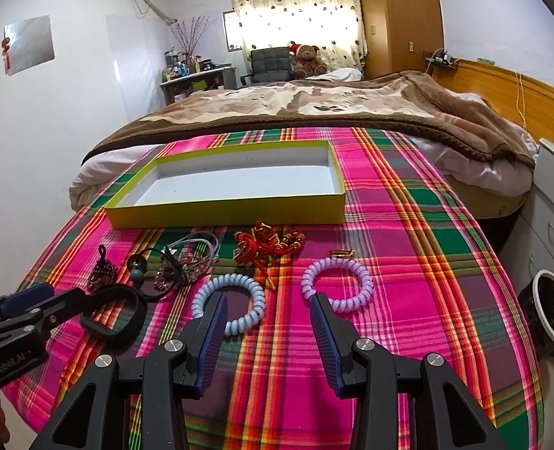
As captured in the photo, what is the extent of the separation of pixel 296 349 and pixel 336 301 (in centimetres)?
4.2

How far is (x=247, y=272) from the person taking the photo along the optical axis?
0.19 metres

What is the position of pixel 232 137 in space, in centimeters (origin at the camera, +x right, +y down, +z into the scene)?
(-9.1, -18.4, 47.9)

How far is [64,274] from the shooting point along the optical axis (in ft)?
0.67

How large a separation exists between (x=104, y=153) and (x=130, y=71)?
1640mm

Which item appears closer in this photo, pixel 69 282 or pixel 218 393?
pixel 218 393

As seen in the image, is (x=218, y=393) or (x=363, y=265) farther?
(x=363, y=265)

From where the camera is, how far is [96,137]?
1341 mm

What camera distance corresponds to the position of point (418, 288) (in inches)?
6.40

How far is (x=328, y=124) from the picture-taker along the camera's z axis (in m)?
0.58

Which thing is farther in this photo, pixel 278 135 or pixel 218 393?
pixel 278 135

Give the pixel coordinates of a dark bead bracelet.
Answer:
[102,269]

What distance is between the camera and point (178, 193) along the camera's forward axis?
307mm

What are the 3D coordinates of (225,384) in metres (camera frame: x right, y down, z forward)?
(-0.030, 0.095, 0.120)

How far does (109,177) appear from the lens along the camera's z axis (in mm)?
645

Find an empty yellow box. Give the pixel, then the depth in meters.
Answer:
(226, 214), 0.232 meters

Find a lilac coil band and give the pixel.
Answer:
(338, 285)

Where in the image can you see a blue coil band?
(229, 303)

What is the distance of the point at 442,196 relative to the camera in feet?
0.83

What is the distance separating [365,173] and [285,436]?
304 millimetres

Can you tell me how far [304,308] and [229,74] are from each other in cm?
262.1

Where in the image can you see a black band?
(115, 310)
